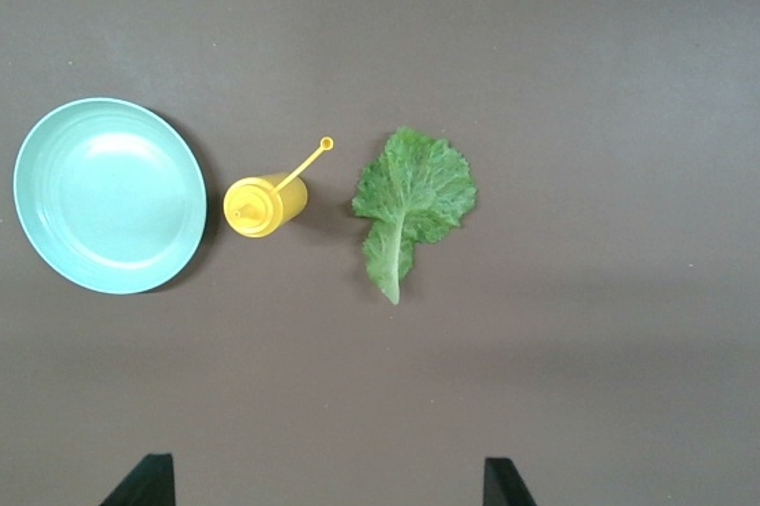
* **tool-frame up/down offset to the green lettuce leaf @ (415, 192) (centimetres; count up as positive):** 10.1
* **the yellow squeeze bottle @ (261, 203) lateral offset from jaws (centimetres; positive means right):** -6.9
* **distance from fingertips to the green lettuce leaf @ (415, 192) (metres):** 0.398
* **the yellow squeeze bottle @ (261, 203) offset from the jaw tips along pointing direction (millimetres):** 252
